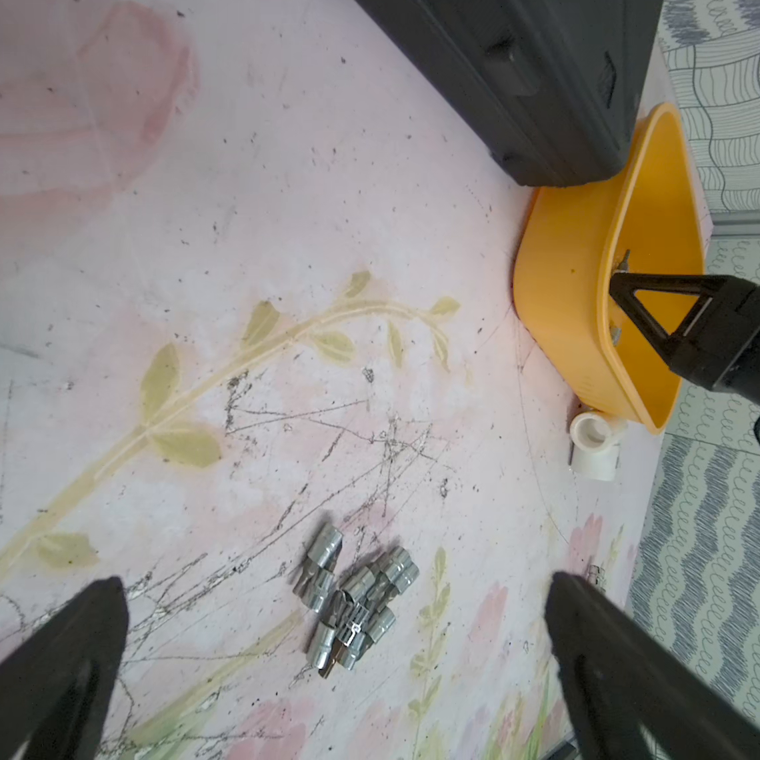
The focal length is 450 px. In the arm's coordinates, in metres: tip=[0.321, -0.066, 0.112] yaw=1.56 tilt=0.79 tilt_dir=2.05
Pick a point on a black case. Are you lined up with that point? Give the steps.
Black case: pixel (529, 39)
Where the gripper would land if it went straight down: (165, 471)
Error right in the image ≈ 0.129 m
Error up in the image ≈ 0.156 m
Image right, in the arm's axes = (cos(yaw), sin(yaw)) = (cos(1.56), sin(1.56)) = (0.011, 1.000)
Image up, in the arm's axes = (-sin(yaw), cos(yaw)) = (-1.000, 0.011)
Move = error right × image right + error up × image up = 0.129 × (0.011, 1.000) + 0.156 × (-1.000, 0.011) = (-0.155, 0.131) m
New position = tip + move = (0.321, -0.066) + (-0.155, 0.131) = (0.166, 0.065) m
Length of the move = √((-0.155)² + 0.131²) = 0.203 m
Lined up (within 0.02 m)? 0.203 ≥ 0.02, so no
